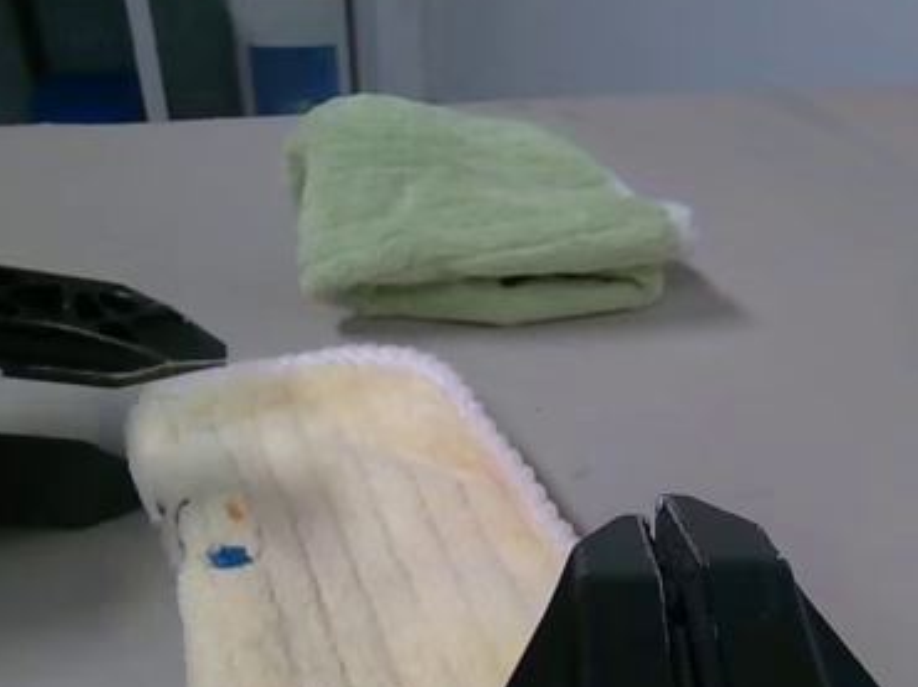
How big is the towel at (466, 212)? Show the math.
Actual size ≈ 16.8 cm
Edge pixels: (293, 201), (687, 226)
Size in the image = √((687 − 293)² + (226 − 201)²) = 395 px
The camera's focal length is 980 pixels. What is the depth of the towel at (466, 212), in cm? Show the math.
Depth = focal length × actual size / size in the image = 980 × 16.8 / 395 = 41.7 cm
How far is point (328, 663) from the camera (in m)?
0.237
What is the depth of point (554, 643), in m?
0.073
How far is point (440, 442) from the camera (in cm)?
30.9
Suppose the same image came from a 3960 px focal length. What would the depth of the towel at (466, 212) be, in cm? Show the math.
Depth = focal length × actual size / size in the image = 3960 × 16.8 / 395 = 168.4 cm
